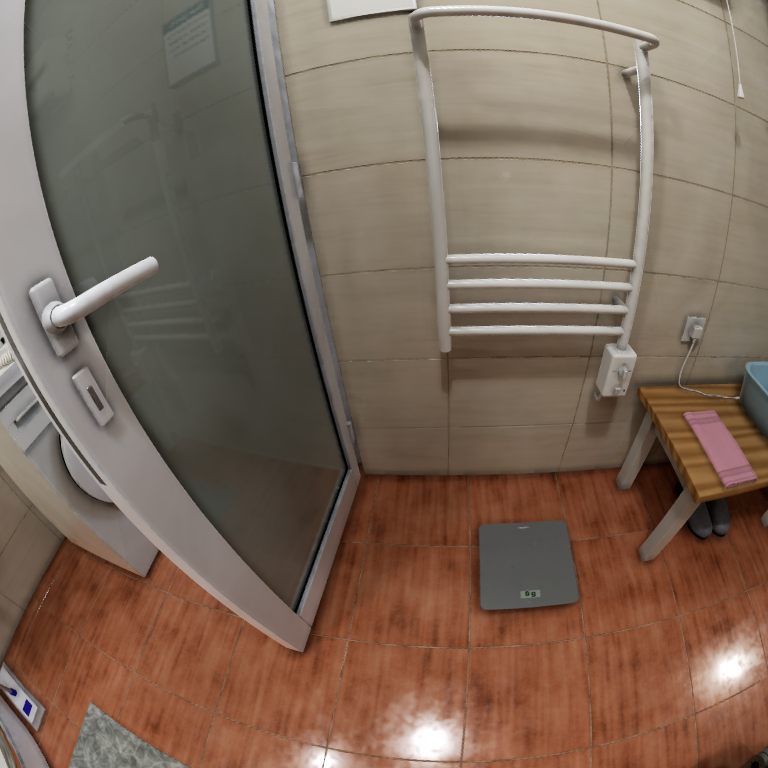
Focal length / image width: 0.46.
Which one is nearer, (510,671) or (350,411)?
(510,671)

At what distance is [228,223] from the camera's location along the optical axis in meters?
0.544

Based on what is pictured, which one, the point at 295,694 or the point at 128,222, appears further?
the point at 295,694

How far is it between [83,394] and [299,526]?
26.84 inches

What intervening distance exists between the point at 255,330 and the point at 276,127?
1.502ft

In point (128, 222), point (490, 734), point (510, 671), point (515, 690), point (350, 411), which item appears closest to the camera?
point (128, 222)

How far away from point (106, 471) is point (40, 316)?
0.191m

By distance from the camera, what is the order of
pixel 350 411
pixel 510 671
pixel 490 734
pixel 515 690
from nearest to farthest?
pixel 490 734
pixel 515 690
pixel 510 671
pixel 350 411

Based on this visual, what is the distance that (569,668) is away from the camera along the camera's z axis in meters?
0.644

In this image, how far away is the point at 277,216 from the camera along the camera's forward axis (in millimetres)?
702

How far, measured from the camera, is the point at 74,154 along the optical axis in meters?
0.231

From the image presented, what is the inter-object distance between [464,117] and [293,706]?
4.970 ft

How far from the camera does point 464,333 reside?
32.38 inches

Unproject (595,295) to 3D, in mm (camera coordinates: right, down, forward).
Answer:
(561, -235, 804)

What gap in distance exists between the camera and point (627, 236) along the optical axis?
0.693m

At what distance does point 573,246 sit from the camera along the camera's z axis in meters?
0.742

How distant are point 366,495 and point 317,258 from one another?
2.757ft

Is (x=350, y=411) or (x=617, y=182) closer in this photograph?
(x=617, y=182)

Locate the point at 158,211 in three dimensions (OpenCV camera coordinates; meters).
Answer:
(-0.316, -0.242, 0.386)

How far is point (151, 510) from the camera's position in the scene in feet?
1.247

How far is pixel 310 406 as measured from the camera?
92.3cm

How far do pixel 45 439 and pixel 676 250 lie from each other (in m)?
1.809

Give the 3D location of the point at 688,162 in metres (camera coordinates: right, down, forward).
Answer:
(0.769, -0.559, 0.529)
